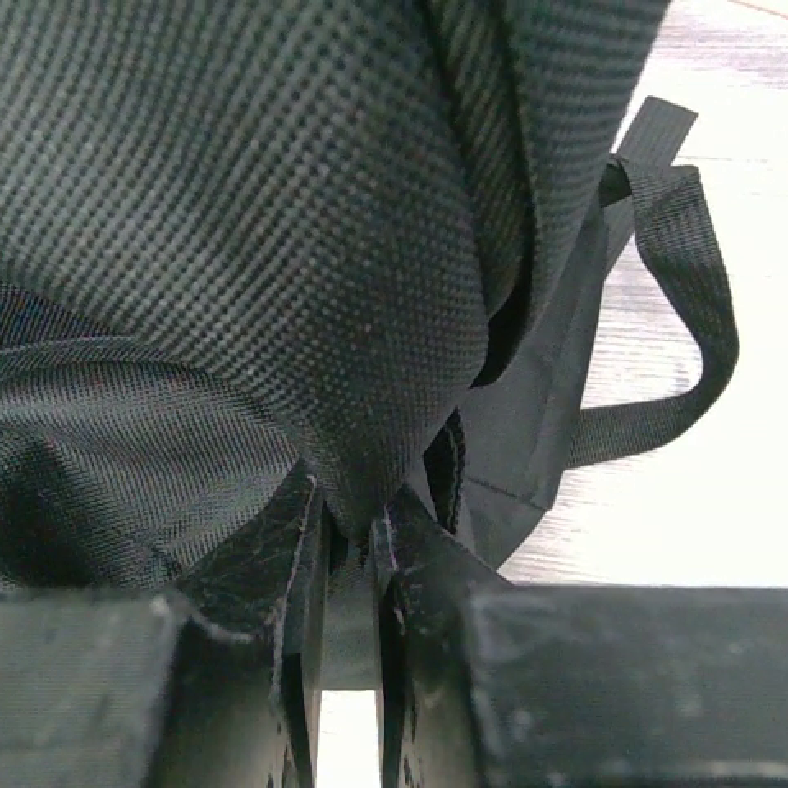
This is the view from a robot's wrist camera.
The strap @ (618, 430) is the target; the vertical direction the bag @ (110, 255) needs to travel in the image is down.
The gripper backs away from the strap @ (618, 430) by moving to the left.
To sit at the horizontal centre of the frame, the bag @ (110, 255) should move right.
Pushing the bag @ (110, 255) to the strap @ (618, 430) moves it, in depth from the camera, farther
